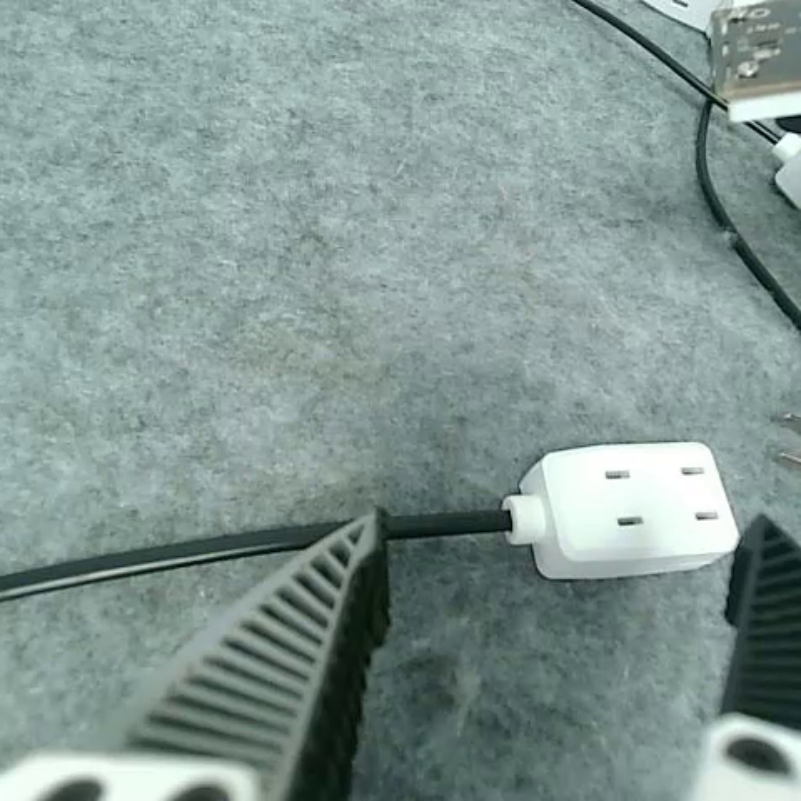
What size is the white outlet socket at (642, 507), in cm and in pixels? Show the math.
Actual size ≈ 5.5 cm
Edges: (512, 521), (728, 499)
Apparent size = sqrt((728 - 512)^2 + (521 - 499)^2) = 217 px
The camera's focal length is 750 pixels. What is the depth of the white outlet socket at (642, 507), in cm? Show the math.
Depth = focal length * actual size / apparent size = 750 * 5.5 / 217 = 19.0 cm
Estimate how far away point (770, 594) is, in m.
0.103
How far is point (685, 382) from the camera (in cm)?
22.6
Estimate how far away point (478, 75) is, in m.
0.271
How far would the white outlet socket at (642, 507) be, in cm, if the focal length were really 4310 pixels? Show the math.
Depth = focal length * actual size / apparent size = 4310 * 5.5 / 217 = 109.2 cm
